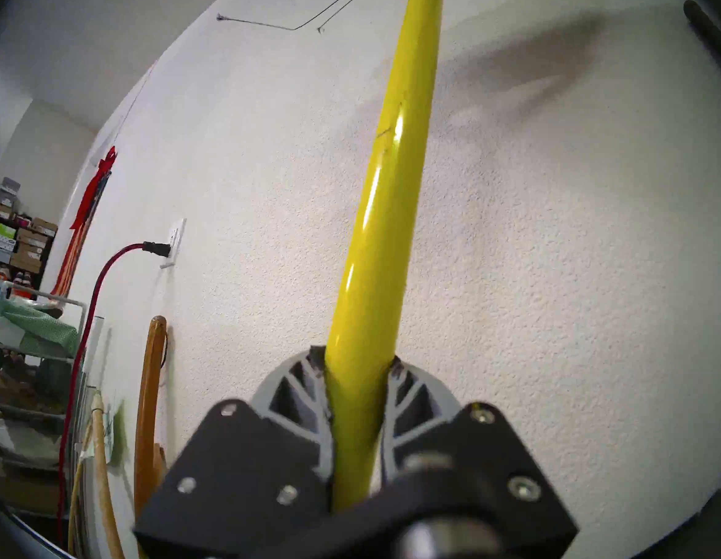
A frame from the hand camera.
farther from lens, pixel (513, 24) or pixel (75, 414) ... pixel (75, 414)
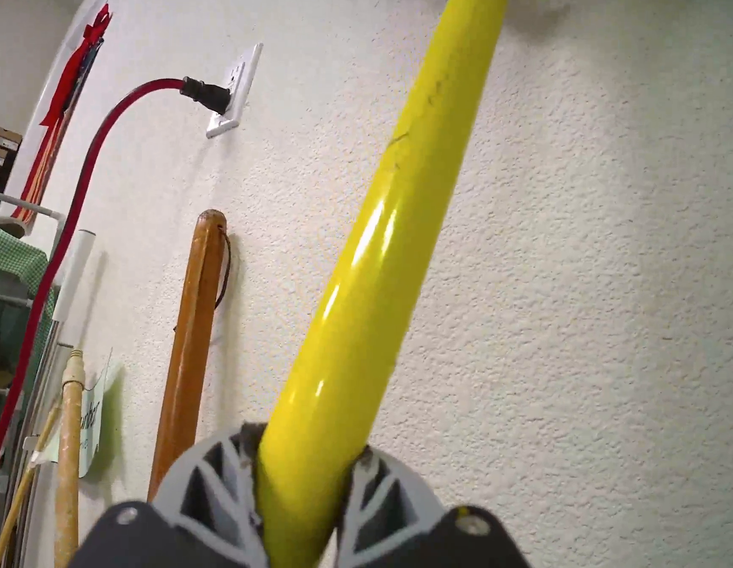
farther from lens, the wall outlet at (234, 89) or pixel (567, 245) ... wall outlet at (234, 89)
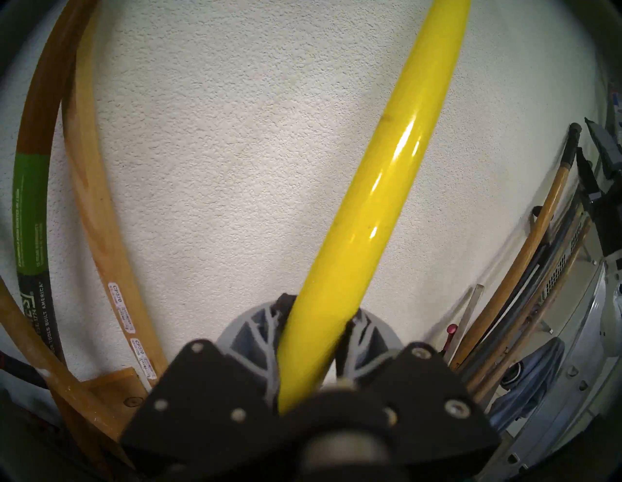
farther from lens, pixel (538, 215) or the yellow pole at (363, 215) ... pixel (538, 215)
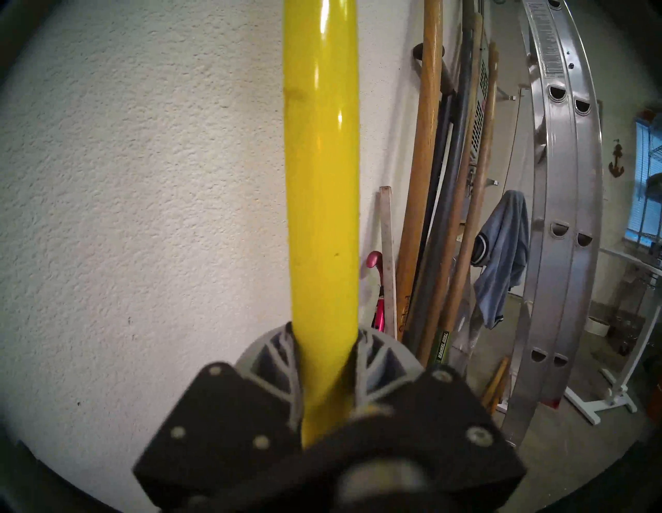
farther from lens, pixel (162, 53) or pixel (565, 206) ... pixel (565, 206)
